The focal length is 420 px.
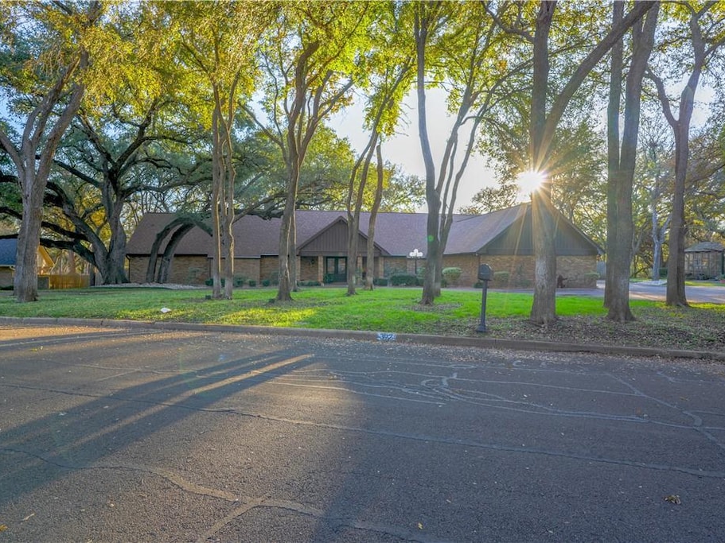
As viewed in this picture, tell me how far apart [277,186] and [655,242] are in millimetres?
38256

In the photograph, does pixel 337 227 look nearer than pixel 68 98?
No

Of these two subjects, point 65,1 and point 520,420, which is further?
point 65,1

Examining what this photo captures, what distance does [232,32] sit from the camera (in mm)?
10393

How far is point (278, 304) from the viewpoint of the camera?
14.3 m

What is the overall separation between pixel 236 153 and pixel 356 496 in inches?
929

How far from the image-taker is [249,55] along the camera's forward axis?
11.8 metres

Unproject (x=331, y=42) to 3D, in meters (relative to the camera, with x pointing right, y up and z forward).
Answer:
(-0.92, 6.83, 12.55)

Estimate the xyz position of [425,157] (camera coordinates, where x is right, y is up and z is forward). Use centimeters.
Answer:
(206, 371, 1370)

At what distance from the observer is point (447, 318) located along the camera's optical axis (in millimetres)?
10910

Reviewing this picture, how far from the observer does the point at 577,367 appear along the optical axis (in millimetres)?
6691

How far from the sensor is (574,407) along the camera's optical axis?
4.68 metres

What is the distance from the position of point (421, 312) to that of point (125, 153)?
2214cm

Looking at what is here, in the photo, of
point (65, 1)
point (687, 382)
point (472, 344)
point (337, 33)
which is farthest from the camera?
point (65, 1)

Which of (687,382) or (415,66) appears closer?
(687,382)

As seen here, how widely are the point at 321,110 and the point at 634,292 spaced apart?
21.1 metres

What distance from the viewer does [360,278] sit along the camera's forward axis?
33910mm

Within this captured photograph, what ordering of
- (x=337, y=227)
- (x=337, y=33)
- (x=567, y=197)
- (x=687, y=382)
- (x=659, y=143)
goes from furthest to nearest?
(x=337, y=227) > (x=567, y=197) > (x=659, y=143) > (x=337, y=33) > (x=687, y=382)

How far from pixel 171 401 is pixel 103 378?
5.71 feet

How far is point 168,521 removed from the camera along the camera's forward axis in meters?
2.54

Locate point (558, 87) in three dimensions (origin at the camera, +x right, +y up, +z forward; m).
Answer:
(6.98, 6.54, 14.88)

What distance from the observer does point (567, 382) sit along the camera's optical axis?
572 cm

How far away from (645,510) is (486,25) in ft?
50.1
